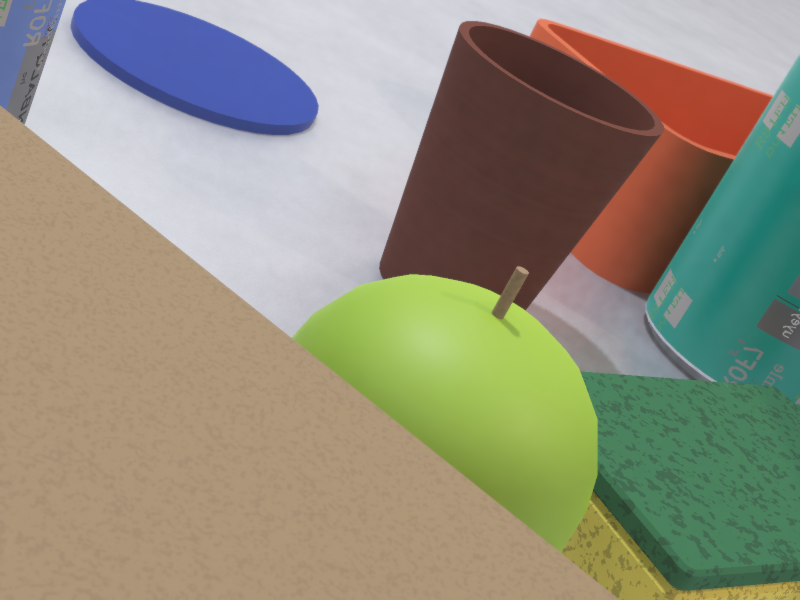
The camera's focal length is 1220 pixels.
Input: What's the distance to the coaster at 194,66 from the camera position? Tell me briefly.
Output: It's about 17.3in away.
Input: From the camera, how far is point 550,93? Tell me briefly.
Output: Looks like 14.8in.
Input: Distance of the cup at 513,162 relative to the coaster at 194,66? Tell me briefly.
Output: It comes to 6.3in.
Input: As seen in the photo, which lies farther from the camera: the cup at 513,162 or point 52,403? Tell me briefly.
Output: Probably the cup at 513,162.
Input: Estimate how far point 52,403 lies from point 550,93 in the physical scene. Tell me briefly.
Output: 9.8in or so.
Input: Tell me the distance from the viewpoint to point 293,244. Tell me briefly.
Output: Looks like 14.2in.
Input: Given 4in, is point 324,505 nearer the camera than that? Write 1 for yes and 0 for no.
Output: 0
Input: how far away is point 233,590 from the camera in this shot
Tell me briefly.
Output: The depth is 5.6in.
